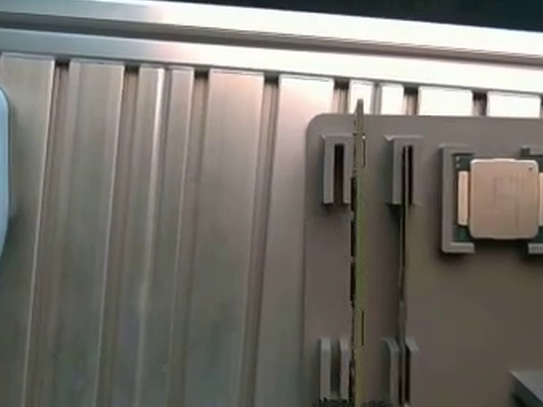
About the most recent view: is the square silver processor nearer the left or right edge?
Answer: Right
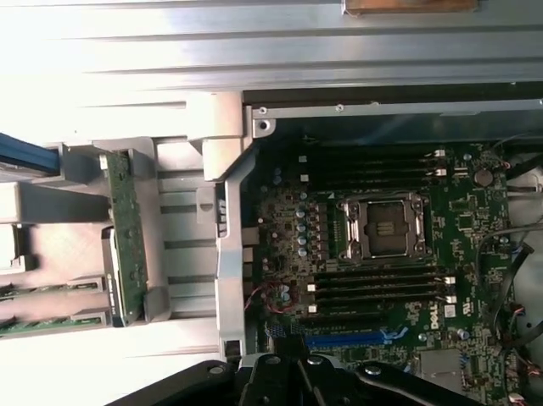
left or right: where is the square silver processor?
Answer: Right
